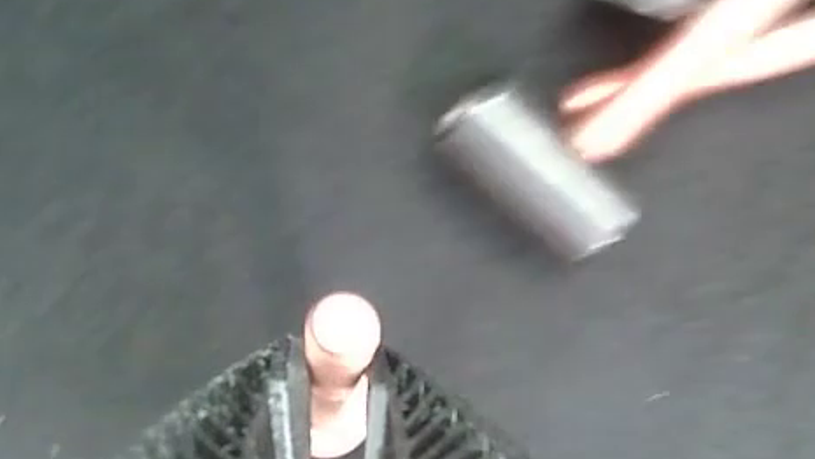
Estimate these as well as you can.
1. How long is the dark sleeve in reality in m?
0.042 m
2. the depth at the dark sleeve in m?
0.157 m
